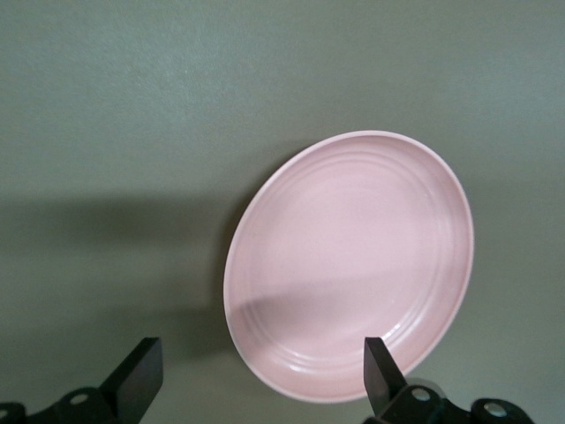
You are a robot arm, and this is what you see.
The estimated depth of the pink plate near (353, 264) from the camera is 25.9 centimeters.
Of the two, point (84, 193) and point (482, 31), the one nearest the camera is point (84, 193).
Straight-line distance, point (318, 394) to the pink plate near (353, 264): 10.0 centimeters.
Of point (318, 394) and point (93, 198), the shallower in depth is point (93, 198).
